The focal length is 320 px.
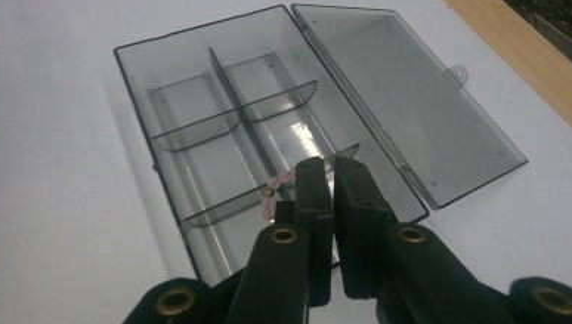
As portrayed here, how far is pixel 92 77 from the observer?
0.253 meters

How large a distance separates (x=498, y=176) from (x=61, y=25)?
37.7cm

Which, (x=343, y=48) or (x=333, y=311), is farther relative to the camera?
(x=343, y=48)

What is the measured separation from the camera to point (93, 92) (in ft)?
0.812

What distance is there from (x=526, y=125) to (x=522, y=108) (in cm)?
1.7

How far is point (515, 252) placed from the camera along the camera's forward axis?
214 mm

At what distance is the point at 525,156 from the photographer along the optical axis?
0.250 m

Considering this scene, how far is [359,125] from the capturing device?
0.674 ft

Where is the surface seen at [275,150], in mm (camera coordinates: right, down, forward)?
(-7, -9, 232)

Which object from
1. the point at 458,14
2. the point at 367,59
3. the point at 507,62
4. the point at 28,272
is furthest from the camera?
the point at 458,14

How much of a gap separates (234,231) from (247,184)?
34 millimetres

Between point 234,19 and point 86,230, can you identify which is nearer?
point 86,230

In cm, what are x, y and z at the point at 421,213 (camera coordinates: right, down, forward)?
(7.5, 2.9, 17.5)

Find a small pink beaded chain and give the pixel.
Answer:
(275, 187)

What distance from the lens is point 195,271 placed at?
19.0 cm

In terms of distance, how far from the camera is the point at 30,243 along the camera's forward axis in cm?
19.4

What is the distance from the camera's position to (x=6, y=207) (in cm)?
20.3

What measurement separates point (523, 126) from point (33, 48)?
0.408m
